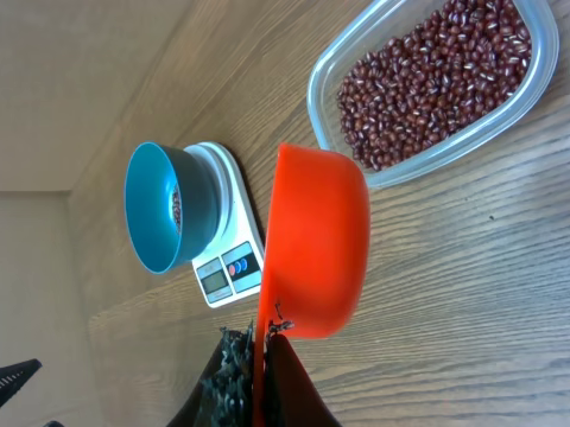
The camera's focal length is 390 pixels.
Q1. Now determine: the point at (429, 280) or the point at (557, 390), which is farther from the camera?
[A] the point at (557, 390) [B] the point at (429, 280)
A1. [B] the point at (429, 280)

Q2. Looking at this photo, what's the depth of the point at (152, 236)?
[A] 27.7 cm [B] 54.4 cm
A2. [B] 54.4 cm

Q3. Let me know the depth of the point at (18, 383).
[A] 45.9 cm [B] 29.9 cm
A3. [A] 45.9 cm

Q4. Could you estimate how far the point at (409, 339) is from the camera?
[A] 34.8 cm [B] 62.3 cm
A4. [A] 34.8 cm

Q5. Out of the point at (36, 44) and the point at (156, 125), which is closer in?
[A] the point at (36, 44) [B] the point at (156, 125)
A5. [A] the point at (36, 44)

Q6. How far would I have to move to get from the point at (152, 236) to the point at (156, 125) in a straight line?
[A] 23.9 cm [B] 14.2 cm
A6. [A] 23.9 cm

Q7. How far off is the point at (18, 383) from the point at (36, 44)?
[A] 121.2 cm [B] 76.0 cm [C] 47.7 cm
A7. [C] 47.7 cm

